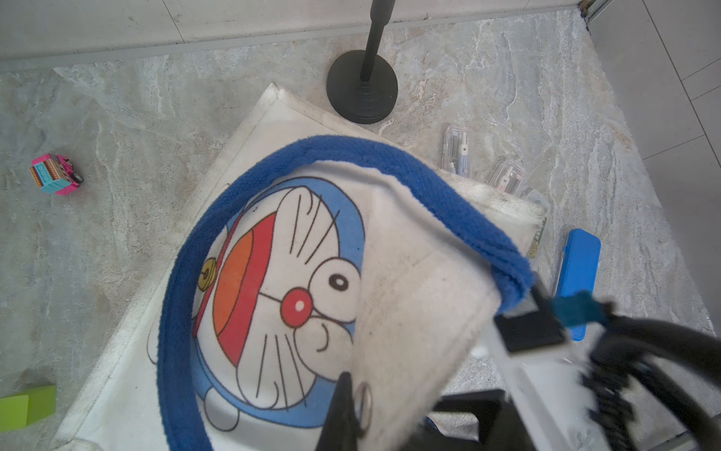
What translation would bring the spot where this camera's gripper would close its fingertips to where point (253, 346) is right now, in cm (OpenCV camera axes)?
(-5.0, 0.3, 3.2)

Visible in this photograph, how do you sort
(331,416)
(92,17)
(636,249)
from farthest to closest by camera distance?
(636,249) > (92,17) > (331,416)

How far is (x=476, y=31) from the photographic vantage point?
452 mm

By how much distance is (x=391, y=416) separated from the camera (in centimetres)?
7.7

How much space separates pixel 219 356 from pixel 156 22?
45.8 cm

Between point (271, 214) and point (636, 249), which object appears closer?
point (271, 214)

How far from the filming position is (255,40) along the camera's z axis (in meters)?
0.388

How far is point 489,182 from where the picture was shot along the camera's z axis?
39.9 cm

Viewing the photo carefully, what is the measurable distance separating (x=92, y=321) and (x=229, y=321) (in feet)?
0.972

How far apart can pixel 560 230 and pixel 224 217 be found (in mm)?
483

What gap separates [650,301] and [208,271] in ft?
2.062

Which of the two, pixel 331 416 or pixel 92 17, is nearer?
pixel 331 416

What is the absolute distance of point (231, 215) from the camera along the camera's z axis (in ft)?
0.505

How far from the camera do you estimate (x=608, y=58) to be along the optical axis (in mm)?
494

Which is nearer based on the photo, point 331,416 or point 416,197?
point 331,416

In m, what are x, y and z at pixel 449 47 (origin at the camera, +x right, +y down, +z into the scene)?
(0.167, -0.301, 0.437)

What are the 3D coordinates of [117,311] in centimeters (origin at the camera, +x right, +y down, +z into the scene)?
(-28.2, 8.8, 30.2)

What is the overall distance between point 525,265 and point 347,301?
0.249 feet

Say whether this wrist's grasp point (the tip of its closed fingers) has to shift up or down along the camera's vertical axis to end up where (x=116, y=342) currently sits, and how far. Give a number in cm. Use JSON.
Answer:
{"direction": "down", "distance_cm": 6.9}

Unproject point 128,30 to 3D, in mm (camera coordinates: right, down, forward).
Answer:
(-317, -269, 357)

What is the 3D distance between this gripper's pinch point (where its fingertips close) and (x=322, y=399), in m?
0.033

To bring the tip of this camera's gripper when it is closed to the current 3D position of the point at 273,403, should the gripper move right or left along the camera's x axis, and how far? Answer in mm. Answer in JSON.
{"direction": "left", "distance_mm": 38}

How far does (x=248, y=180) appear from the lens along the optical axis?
15.0cm

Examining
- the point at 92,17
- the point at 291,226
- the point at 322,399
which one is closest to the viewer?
the point at 322,399

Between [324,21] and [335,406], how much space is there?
1.629 ft

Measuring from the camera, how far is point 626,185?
0.440 meters

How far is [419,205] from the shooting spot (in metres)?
0.119
